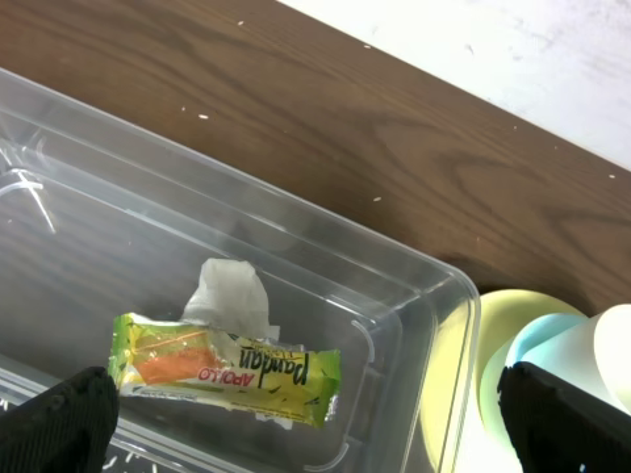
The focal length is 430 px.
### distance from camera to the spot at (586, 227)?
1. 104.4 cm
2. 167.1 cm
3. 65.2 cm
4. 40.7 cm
4

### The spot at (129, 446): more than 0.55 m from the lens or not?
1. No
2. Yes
1

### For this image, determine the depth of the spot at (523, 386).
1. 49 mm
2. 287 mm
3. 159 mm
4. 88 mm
4

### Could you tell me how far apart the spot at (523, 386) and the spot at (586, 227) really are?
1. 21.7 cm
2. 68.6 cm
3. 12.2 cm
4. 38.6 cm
4

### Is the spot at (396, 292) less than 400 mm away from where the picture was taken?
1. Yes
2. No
1

